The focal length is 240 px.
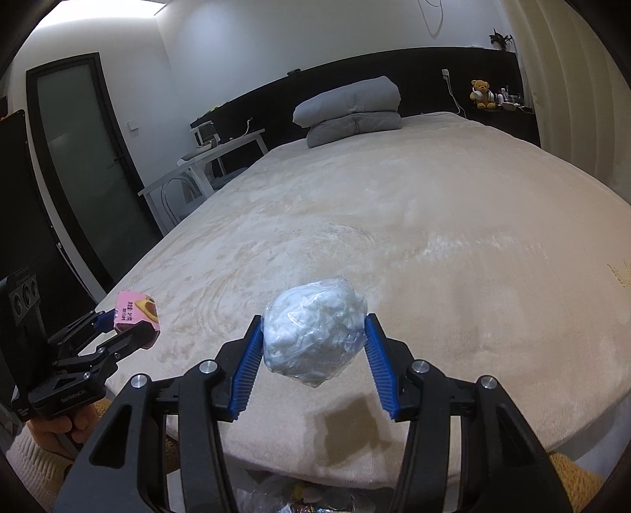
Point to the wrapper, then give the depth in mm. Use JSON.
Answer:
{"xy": [134, 310], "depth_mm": 169}

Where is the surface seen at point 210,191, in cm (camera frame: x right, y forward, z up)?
(-56.3, 122.2, 39.1)

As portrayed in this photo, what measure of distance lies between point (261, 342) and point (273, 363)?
1.1 centimetres

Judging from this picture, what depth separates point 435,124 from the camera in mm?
1060

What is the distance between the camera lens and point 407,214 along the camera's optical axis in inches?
15.30

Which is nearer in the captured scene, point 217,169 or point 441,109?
point 441,109

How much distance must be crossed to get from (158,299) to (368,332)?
462mm

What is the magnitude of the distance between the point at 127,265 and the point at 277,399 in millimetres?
1590

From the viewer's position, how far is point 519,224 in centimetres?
27.0

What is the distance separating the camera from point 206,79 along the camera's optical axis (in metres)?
1.631

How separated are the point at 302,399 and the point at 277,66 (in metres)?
2.198

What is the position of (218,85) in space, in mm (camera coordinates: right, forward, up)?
(-854, 1664, 1611)

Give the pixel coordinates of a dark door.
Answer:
(87, 158)

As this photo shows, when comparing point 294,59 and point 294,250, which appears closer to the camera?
point 294,250

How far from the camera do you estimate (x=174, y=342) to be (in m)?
0.314

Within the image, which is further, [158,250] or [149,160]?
[149,160]

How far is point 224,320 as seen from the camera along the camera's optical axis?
1.063ft

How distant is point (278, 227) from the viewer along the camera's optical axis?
0.512m

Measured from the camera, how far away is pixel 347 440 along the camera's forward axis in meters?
0.168
